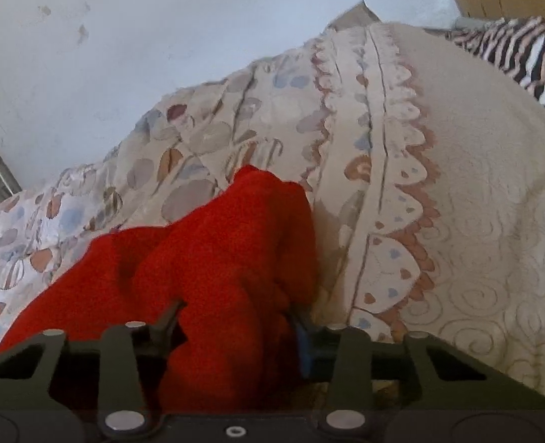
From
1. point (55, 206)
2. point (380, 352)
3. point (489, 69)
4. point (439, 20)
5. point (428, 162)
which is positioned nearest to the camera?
point (380, 352)

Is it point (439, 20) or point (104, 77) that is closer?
point (439, 20)

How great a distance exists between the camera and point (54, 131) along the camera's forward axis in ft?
5.153

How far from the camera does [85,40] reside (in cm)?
133.5

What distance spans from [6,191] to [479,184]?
2176mm

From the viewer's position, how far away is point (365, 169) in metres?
0.281

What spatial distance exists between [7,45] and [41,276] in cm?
155.1

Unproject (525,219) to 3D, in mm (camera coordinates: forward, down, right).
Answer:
(159, -1, 128)

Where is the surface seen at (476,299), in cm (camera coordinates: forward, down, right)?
(13.2, 3.1, 8.2)

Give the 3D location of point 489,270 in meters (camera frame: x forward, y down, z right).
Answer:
(0.142, 0.021, 0.094)

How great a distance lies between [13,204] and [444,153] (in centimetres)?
96.6

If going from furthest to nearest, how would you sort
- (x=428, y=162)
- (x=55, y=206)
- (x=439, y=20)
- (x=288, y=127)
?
1. (x=439, y=20)
2. (x=55, y=206)
3. (x=288, y=127)
4. (x=428, y=162)

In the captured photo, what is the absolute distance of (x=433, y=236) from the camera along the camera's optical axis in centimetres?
18.0

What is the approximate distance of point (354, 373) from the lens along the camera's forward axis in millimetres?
73

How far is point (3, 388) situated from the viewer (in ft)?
0.175

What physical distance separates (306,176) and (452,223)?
0.617 ft

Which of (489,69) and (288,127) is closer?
(489,69)

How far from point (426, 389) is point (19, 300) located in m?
0.642

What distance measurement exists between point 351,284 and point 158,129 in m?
0.547

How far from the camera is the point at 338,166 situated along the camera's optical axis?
310mm

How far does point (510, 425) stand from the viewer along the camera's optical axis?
0.163ft

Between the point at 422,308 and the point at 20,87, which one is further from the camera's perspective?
the point at 20,87

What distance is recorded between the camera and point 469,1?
0.977 m
